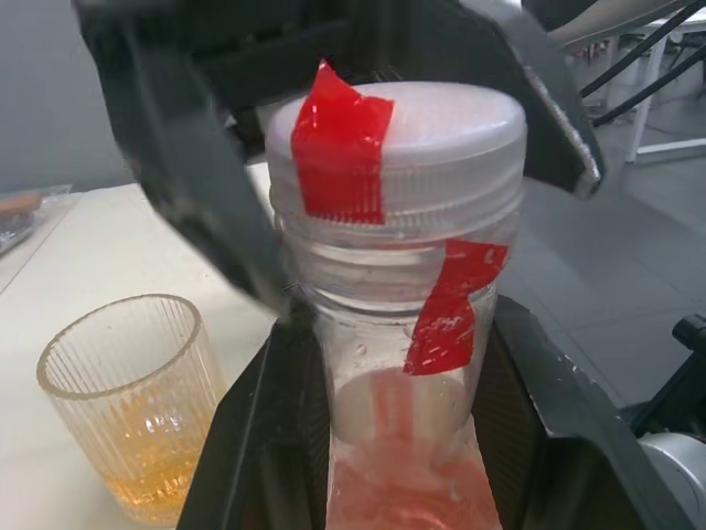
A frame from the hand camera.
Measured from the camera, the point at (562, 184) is six centimetres away.
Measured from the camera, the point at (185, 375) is eighteen centimetres away.
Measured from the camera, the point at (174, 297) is twenty-one centimetres away.
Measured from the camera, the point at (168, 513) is twenty centimetres away.
